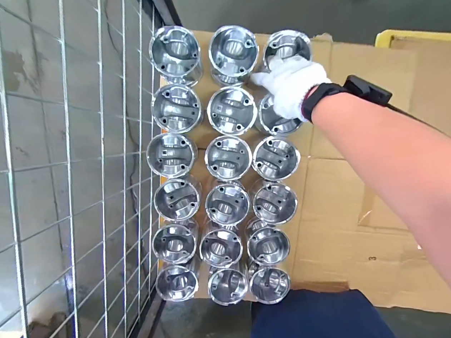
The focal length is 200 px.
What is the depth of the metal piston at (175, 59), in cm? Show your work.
Edges: (175, 25), (175, 83)
Actual size ~ 12.0 cm
Size in the image = 83 - 25 = 58 px
Depth = focal length * actual size / size in the image = 200 * 12.0 / 58 = 41.4 cm
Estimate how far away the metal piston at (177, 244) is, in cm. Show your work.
Edges: (152, 241), (197, 241)
Actual size ~ 10.5 cm
Size in the image = 197 - 152 = 45 px
Depth = focal length * actual size / size in the image = 200 * 10.5 / 45 = 46.7 cm
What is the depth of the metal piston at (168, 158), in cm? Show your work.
Edges: (146, 155), (196, 155)
Actual size ~ 11.0 cm
Size in the image = 196 - 146 = 50 px
Depth = focal length * actual size / size in the image = 200 * 11.0 / 50 = 44.0 cm
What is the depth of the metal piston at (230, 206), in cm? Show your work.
Edges: (205, 203), (250, 203)
Actual size ~ 10.4 cm
Size in the image = 250 - 205 = 45 px
Depth = focal length * actual size / size in the image = 200 * 10.4 / 45 = 46.2 cm
